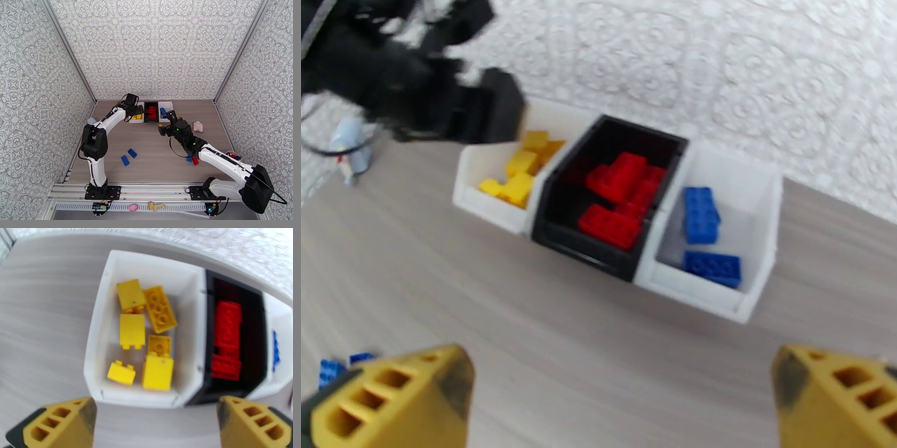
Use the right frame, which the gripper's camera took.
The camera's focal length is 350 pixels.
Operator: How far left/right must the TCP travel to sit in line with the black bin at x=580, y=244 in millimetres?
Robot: Left: 48 mm.
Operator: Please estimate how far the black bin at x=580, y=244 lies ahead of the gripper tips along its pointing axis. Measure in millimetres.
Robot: Approximately 230 mm.
